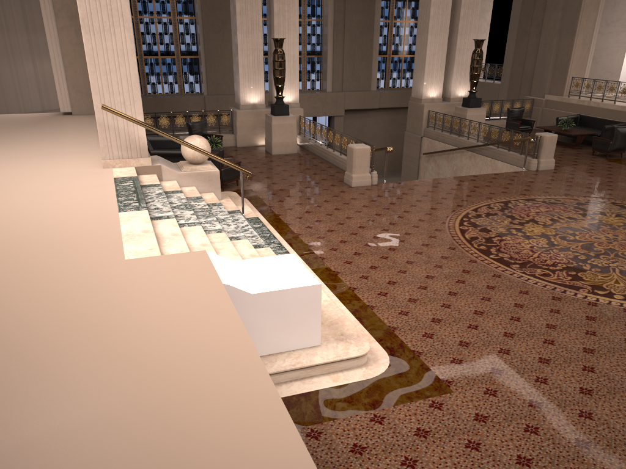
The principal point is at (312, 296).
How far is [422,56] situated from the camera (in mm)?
16458

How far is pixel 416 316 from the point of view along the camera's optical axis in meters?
6.18

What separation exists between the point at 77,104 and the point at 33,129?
90.7 inches

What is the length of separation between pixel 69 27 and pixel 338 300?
1099 cm

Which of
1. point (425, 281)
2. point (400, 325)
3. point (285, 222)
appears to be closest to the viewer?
point (400, 325)

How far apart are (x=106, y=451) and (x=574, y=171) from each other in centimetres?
1299

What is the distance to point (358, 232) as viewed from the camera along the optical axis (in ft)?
28.8

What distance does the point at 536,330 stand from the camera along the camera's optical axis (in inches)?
233

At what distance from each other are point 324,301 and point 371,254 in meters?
2.00

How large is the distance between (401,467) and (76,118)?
12568 mm

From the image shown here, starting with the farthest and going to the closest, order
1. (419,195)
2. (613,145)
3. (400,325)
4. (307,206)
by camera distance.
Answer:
(613,145)
(419,195)
(307,206)
(400,325)

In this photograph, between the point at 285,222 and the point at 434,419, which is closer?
the point at 434,419

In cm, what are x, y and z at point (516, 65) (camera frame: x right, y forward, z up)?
(739, 1951, 839)

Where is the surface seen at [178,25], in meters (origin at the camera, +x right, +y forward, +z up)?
(-5.02, 20.16, 10.13)

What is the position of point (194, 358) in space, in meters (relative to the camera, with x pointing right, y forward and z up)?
(-0.79, 3.56, -0.41)

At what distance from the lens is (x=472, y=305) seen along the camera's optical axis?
6446 mm

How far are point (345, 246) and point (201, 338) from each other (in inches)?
184

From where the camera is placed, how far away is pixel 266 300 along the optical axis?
16.0ft

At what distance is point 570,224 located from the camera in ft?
30.3

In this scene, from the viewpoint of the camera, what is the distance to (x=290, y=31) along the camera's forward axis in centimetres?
1465

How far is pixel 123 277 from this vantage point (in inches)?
186

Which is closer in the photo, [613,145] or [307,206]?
[307,206]

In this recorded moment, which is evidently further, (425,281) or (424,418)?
(425,281)
